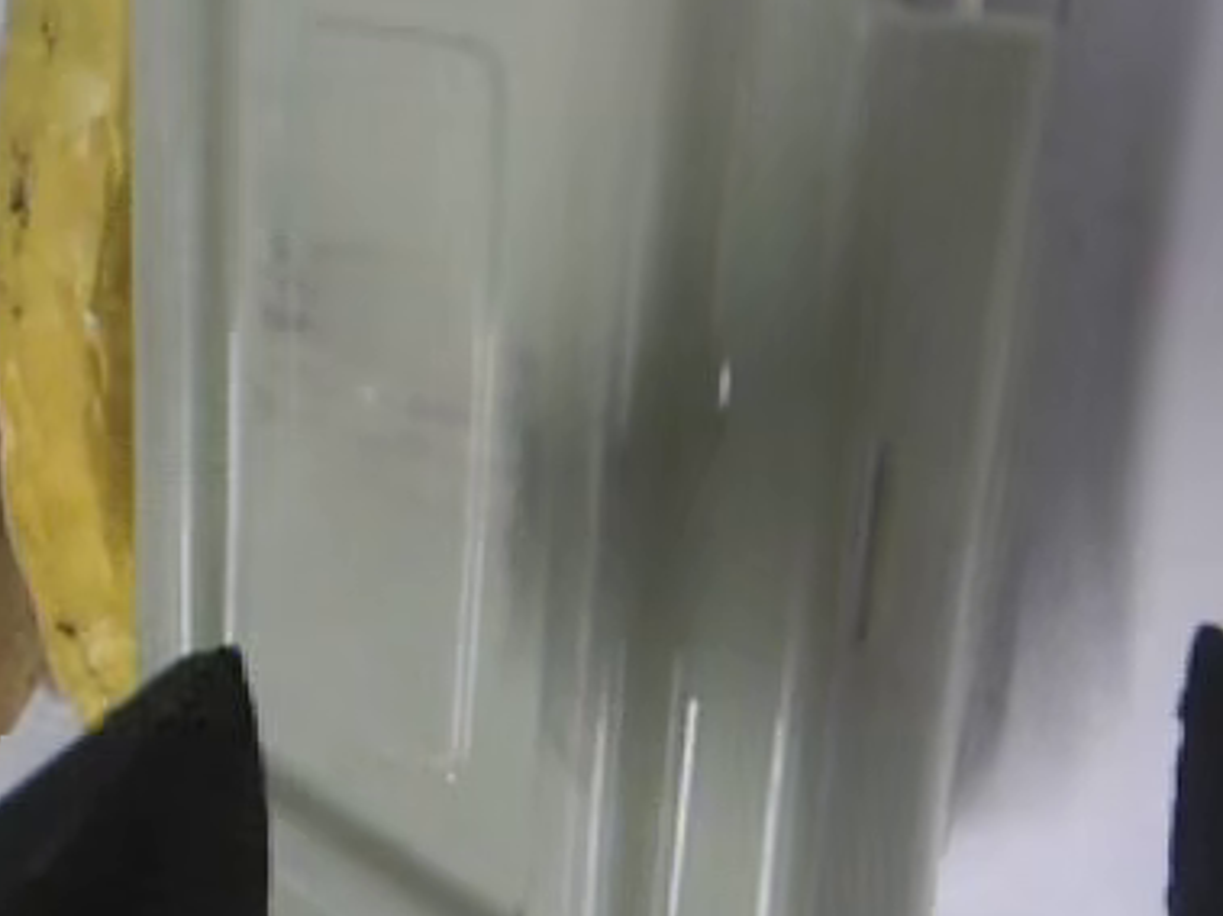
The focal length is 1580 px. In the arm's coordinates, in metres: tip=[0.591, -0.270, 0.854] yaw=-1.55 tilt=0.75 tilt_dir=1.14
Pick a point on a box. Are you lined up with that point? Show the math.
Box: pixel (530, 349)
Going straight down, the gripper lands at: (826, 704)
Error right in the picture: about -0.026 m
Error up in the picture: about 0.030 m
Picture right, in the arm's axes = (cos(yaw), sin(yaw)) = (cos(-1.55), sin(-1.55)) = (0.021, -1.000)
Picture up, in the arm's axes = (-sin(yaw), cos(yaw)) = (1.000, 0.021)
Move = error right * picture right + error up * picture up = -0.026 * (0.021, -1.000) + 0.030 * (1.000, 0.021) = (0.029, 0.027) m
Target = tip + move = (0.591, -0.270) + (0.029, 0.027) = (0.620, -0.243) m
Distance to move = sqrt(0.029^2 + 0.027^2) = 0.040 m
Lined up (within 0.02 m)? 0.040 >= 0.02, so no
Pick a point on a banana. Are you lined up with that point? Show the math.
Banana: pixel (62, 285)
Going straight down, the gripper lands at: (826, 704)
Error right in the picture: about -0.154 m
Error up in the picture: about 0.031 m
Picture right, in the arm's axes = (cos(yaw), sin(yaw)) = (cos(-1.55), sin(-1.55)) = (0.021, -1.000)
Picture up, in the arm's axes = (-sin(yaw), cos(yaw)) = (1.000, 0.021)
Move = error right * picture right + error up * picture up = -0.154 * (0.021, -1.000) + 0.031 * (1.000, 0.021) = (0.028, 0.155) m
Target = tip + move = (0.591, -0.270) + (0.028, 0.155) = (0.619, -0.115) m
Distance to move = sqrt(0.028^2 + 0.155^2) = 0.158 m
Lined up (within 0.02 m)? 0.158 >= 0.02, so no
